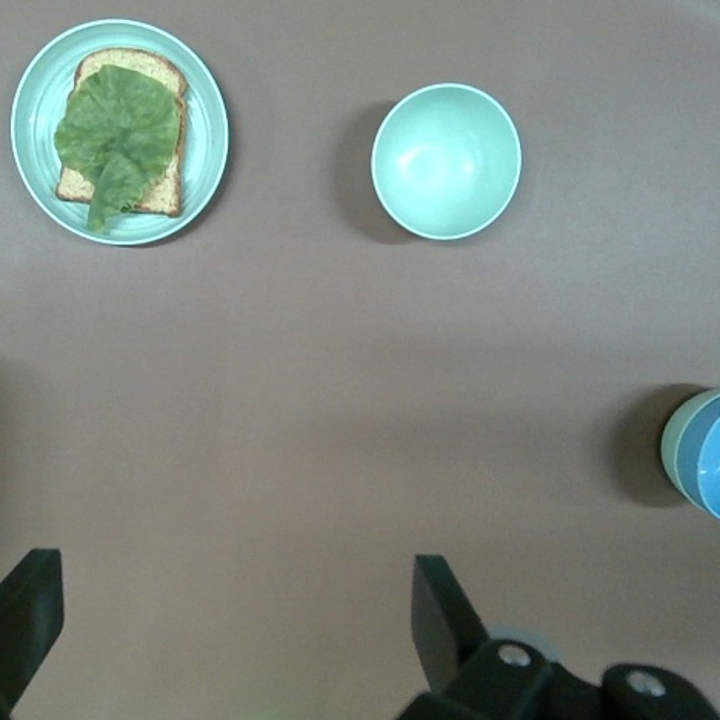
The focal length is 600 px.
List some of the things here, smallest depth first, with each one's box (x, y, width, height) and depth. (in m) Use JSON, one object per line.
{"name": "green lettuce leaf", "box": [54, 66, 126, 166], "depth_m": 0.538}
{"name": "mint green plate", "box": [11, 18, 218, 228], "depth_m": 0.551}
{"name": "bread slice", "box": [55, 48, 133, 169], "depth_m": 0.555}
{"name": "mint green bowl", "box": [371, 83, 151, 157], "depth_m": 0.571}

